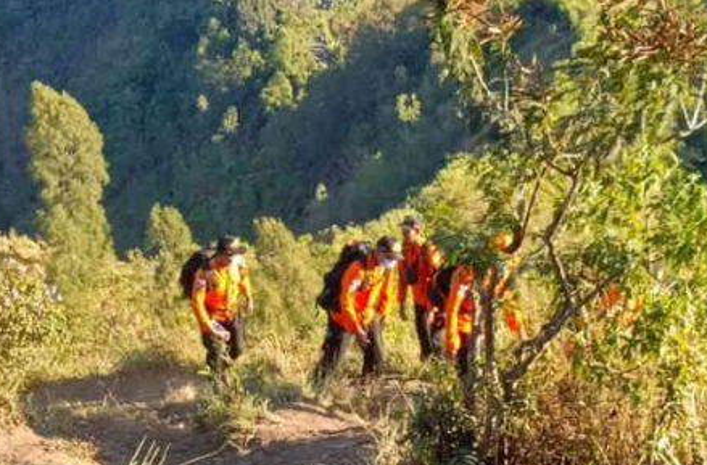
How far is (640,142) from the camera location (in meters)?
4.19

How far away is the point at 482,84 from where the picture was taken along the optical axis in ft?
14.3

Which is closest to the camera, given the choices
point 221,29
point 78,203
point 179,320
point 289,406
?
point 289,406

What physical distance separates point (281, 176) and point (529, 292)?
50590mm

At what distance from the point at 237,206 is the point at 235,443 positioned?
49.7 metres

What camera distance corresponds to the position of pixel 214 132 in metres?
65.4

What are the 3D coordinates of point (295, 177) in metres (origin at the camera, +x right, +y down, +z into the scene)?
(-2.89, -2.71, 55.13)

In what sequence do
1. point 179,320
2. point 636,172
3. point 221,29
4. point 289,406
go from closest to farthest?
point 636,172 < point 289,406 < point 179,320 < point 221,29

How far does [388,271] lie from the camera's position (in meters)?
8.53

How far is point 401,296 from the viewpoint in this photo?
9.05 metres

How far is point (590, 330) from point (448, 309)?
3119 millimetres

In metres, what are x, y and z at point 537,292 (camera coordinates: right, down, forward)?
(0.94, 0.31, 5.79)

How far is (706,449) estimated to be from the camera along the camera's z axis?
453cm

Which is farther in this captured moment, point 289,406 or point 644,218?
point 289,406

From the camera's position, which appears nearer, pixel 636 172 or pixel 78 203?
pixel 636 172

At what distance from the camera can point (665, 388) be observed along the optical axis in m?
4.41

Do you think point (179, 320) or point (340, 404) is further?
point (179, 320)

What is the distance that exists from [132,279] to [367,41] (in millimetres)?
41999

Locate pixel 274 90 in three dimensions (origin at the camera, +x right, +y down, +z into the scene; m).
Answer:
(-4.42, -7.91, 62.13)

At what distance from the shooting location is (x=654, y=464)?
4.52 meters

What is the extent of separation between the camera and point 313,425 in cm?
738

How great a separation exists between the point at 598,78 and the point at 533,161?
43 centimetres

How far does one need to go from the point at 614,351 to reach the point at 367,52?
51452mm
